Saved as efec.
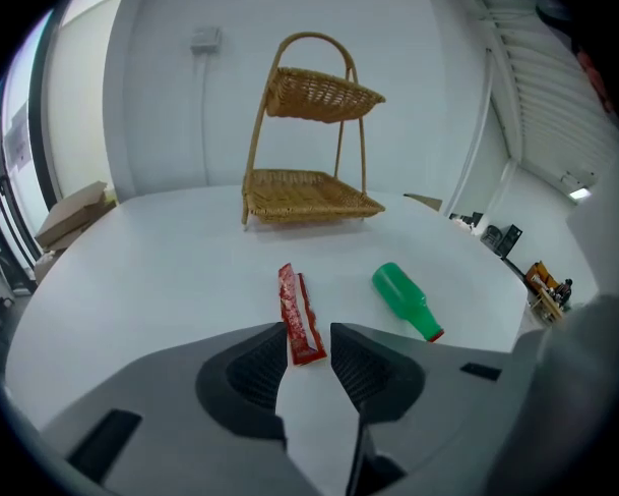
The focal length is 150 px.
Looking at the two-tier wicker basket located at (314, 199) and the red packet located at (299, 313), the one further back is the two-tier wicker basket.
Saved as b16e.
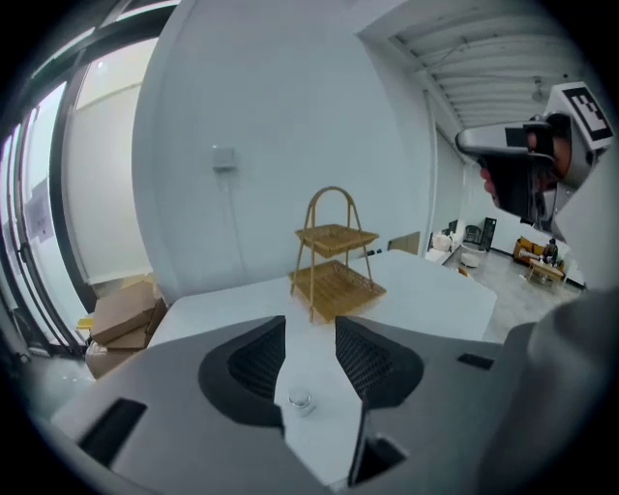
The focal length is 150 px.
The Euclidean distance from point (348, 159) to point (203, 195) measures 71.6 centimetres.
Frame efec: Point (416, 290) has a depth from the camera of 13.1 centimetres.
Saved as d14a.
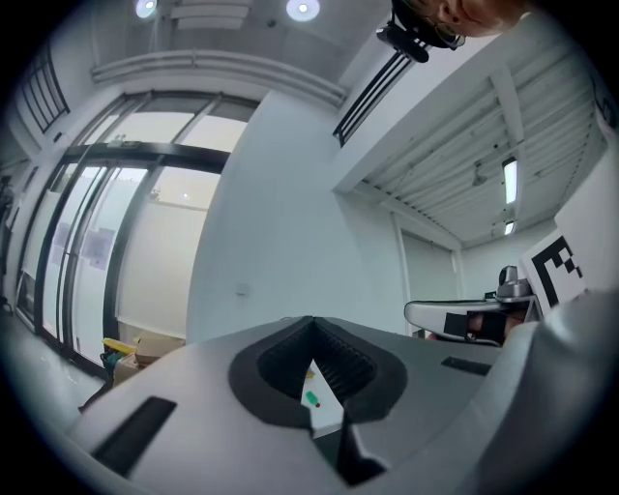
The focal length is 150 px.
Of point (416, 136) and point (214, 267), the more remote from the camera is point (416, 136).
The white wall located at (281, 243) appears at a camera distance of 121.5 centimetres.
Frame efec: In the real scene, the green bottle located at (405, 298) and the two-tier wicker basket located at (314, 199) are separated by 26.6 centimetres, point to point.
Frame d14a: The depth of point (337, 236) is 150.1 centimetres.
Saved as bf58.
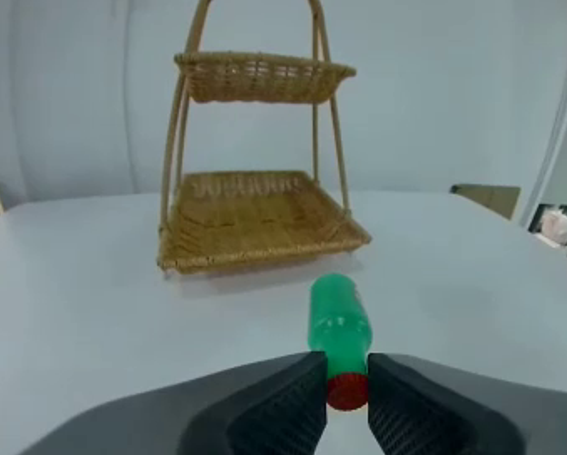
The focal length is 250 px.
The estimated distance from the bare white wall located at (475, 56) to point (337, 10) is 53.1 centimetres.
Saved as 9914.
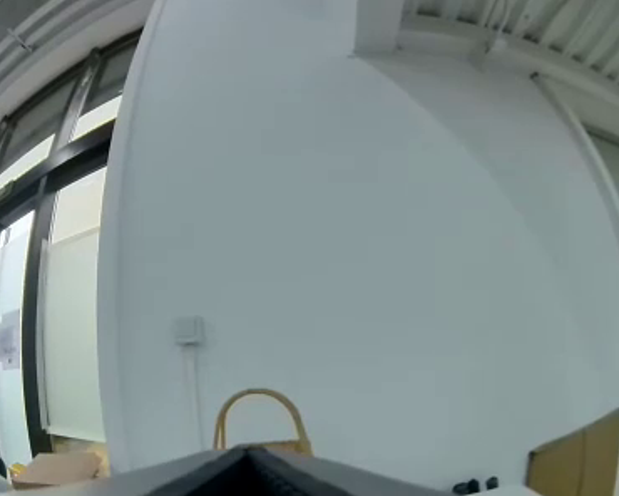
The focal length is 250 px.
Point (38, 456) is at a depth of 34.5 centimetres.
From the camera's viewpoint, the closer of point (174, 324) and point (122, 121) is point (174, 324).
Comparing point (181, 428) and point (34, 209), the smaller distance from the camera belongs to point (181, 428).
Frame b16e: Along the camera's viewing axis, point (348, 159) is 71.3 centimetres out.
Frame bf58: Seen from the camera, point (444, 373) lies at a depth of 6.4 centimetres.
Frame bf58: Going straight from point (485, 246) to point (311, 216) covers 32.2 centimetres.
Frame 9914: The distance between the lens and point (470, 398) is 61.5 centimetres.
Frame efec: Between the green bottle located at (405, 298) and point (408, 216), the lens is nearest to the green bottle located at (405, 298).
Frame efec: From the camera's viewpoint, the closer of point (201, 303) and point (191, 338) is point (191, 338).
